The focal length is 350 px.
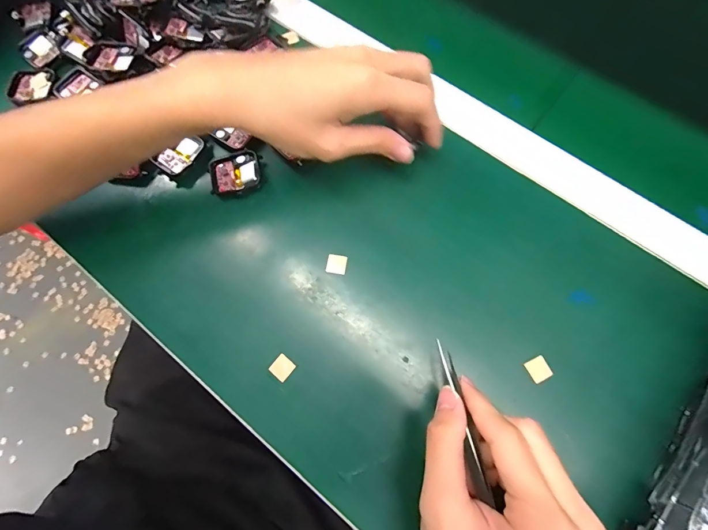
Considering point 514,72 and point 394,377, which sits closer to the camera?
point 394,377

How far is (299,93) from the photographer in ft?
0.73

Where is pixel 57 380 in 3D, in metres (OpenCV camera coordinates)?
(-0.849, 0.331, 1.015)

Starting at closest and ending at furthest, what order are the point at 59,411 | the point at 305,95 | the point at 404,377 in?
the point at 305,95, the point at 404,377, the point at 59,411

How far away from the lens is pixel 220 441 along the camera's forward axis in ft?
1.40

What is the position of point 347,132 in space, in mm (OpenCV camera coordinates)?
(-5, -94, 253)

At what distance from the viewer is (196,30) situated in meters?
0.35

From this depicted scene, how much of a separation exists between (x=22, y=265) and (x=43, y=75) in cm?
108.7

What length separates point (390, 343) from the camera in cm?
27.7

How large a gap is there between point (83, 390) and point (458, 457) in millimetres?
1179

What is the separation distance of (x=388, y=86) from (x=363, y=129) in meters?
0.04

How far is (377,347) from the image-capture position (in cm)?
27.4

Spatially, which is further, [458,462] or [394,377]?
[394,377]

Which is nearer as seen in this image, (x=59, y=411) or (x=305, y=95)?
(x=305, y=95)

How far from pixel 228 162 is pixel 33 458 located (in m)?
1.15

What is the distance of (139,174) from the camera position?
31.8 cm

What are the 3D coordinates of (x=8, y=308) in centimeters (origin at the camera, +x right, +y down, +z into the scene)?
(-105.7, 13.3, 108.7)

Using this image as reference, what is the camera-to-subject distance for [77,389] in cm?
101.0

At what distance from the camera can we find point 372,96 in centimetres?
23.5

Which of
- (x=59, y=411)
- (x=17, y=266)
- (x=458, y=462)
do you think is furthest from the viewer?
(x=17, y=266)

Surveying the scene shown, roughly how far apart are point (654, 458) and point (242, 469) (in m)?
0.41

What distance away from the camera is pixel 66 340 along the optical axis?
3.417ft

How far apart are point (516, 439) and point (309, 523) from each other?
353mm
